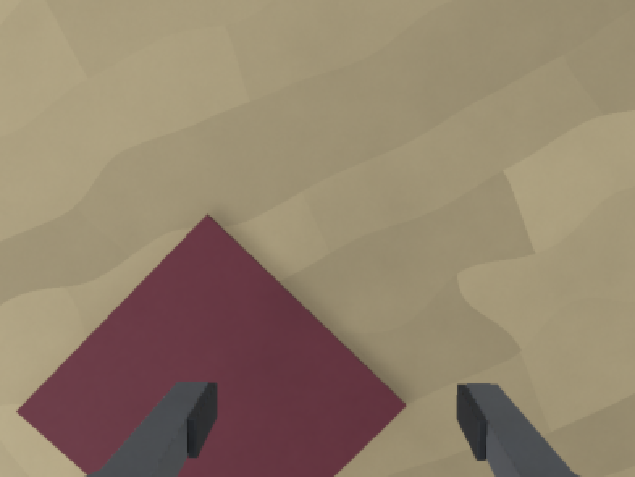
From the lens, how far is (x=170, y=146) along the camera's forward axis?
160mm

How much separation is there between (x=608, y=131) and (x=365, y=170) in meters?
0.085

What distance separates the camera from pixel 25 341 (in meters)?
0.170

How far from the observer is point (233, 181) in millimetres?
161

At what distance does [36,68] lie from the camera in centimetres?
15.7

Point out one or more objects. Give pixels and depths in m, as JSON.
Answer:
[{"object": "tile", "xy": [264, 392], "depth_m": 0.168}]

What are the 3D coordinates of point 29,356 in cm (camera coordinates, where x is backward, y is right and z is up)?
(-17.1, -10.2, -4.1)

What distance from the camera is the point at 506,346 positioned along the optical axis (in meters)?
0.167

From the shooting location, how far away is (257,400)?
16.9 cm

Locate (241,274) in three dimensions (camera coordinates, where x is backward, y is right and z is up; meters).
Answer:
(-0.163, -0.026, -0.012)

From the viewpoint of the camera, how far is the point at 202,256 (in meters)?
0.162

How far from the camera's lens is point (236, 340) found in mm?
166
